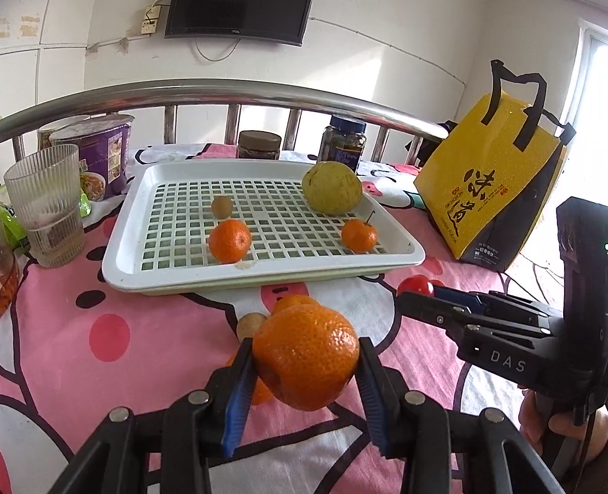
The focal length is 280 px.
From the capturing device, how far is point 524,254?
471mm

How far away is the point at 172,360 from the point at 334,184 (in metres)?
0.249

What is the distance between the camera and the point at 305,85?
4.812 ft

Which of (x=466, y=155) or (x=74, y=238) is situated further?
(x=466, y=155)

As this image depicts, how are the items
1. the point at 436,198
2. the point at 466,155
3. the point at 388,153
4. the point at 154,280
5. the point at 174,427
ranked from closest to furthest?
the point at 174,427
the point at 154,280
the point at 466,155
the point at 436,198
the point at 388,153

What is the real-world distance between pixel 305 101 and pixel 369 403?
0.627m

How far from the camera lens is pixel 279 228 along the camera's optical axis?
307 millimetres

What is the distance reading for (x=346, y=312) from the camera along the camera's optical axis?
0.239 meters

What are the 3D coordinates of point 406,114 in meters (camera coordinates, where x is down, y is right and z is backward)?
(-0.389, 0.290, -0.692)

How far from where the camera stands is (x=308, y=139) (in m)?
1.702

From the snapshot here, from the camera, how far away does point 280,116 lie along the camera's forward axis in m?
1.544

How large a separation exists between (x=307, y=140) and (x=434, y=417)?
180.3cm

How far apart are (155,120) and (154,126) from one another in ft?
0.125

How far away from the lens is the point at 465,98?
174.6cm

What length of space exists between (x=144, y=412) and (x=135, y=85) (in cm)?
58.9

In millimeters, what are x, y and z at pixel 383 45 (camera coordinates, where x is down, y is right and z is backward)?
(-1334, 510, -1402)

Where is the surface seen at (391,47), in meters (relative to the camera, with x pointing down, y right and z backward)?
(-1.344, 0.564, -1.415)

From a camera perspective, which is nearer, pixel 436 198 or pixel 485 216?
pixel 485 216

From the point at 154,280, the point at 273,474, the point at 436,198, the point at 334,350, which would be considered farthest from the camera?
the point at 436,198

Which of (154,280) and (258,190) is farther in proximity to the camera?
(258,190)

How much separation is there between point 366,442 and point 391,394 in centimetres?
10.9

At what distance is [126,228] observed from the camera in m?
0.218

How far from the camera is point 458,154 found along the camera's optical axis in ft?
1.302
